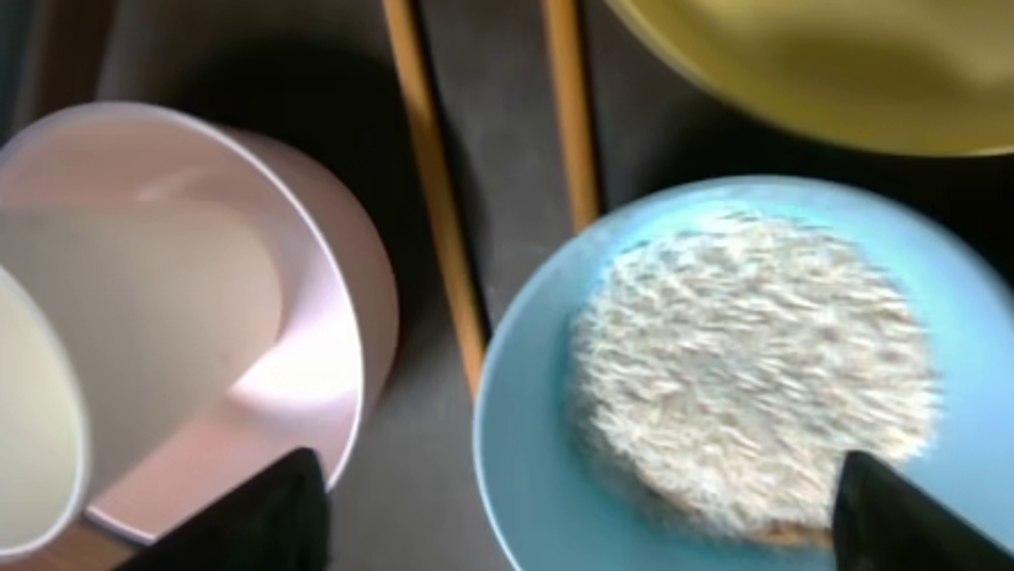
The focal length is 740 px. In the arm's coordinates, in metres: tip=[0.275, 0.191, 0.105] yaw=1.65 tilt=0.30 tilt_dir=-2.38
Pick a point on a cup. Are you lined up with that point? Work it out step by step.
Cup: at (58, 327)
Going straight down, the gripper lands at: (648, 306)
Gap right in the picture ≈ -0.112 m
Gap up in the picture ≈ 0.007 m, after correcting for the viewing angle (in raw pixels, the point is below the landing spot)
Picture right, in the arm's axes = (cos(yaw), sin(yaw)) = (cos(1.65), sin(1.65)) = (-0.079, 0.997)
Picture up, in the arm's axes = (-sin(yaw), cos(yaw)) = (-0.997, -0.079)
Move = gap right · picture right + gap up · picture up = -0.112 · (-0.079, 0.997) + 0.007 · (-0.997, -0.079) = (0.002, -0.112) m
Goal = tip + move = (0.275, 0.191) + (0.002, -0.112) = (0.277, 0.079) m
Distance to move = √(0.002² + (-0.112)²) = 0.112 m
Lined up (within 0.02 m)? 0.112 ≥ 0.02, so no
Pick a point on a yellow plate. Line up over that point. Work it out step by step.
Yellow plate: at (859, 94)
Going straight down, the gripper lands at: (648, 306)
Gap right in the picture ≈ 0.049 m
Gap up in the picture ≈ 0.053 m
Picture right, in the arm's axes = (cos(yaw), sin(yaw)) = (cos(1.65), sin(1.65)) = (-0.079, 0.997)
Picture up, in the arm's axes = (-sin(yaw), cos(yaw)) = (-0.997, -0.079)
Move = gap right · picture right + gap up · picture up = 0.049 · (-0.079, 0.997) + 0.053 · (-0.997, -0.079) = (-0.057, 0.045) m
Goal = tip + move = (0.275, 0.191) + (-0.057, 0.045) = (0.218, 0.236) m
Distance to move = √((-0.057)² + 0.045²) = 0.073 m
Lined up to begin with (within 0.02 m)? 0.073 ≥ 0.02, so no
